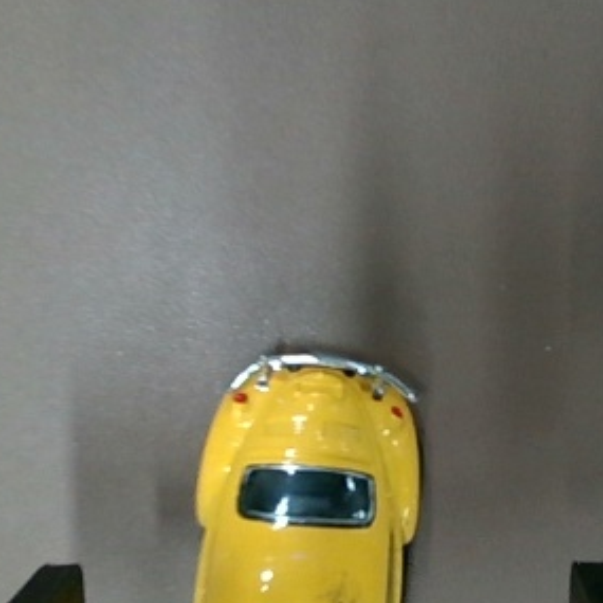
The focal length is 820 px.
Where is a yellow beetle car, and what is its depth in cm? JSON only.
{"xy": [312, 466], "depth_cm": 15.1}
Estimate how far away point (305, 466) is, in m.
0.15
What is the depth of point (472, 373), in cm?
17.9
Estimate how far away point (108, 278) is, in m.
0.18
